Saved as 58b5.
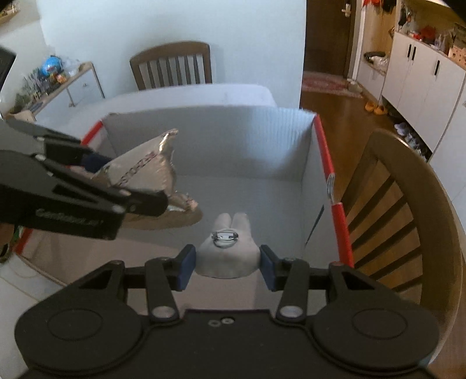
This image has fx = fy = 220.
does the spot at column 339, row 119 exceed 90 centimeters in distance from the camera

Yes.

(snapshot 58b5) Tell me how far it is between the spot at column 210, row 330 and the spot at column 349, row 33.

I'd say 317.6 centimeters.

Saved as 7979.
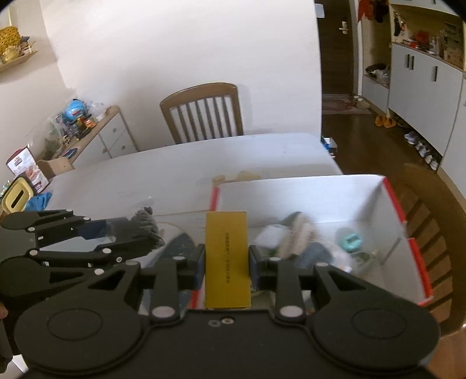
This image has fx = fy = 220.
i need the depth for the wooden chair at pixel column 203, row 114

124.8 centimeters, roughly.

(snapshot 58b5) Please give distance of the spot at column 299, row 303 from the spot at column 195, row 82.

Just about 128.6 centimeters.

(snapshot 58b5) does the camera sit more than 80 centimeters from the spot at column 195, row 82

Yes.

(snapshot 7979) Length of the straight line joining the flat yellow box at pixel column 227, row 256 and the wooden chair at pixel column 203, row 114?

roughly 125.9 centimeters

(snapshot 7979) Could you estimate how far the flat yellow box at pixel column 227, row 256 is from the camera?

12.9 centimeters, roughly.

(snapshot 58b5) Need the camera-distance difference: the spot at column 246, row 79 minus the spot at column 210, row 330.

The spot at column 246, row 79 is 108.7 centimeters farther back.

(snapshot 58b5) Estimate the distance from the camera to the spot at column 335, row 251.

The spot at column 335, row 251 sits about 13.2 centimeters away.

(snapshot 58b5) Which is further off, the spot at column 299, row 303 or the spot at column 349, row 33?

Looks like the spot at column 349, row 33.

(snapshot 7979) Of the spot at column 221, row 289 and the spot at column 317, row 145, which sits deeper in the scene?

I think the spot at column 317, row 145.

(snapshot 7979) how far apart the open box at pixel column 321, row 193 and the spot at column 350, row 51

Estimated: 299.1 centimeters.

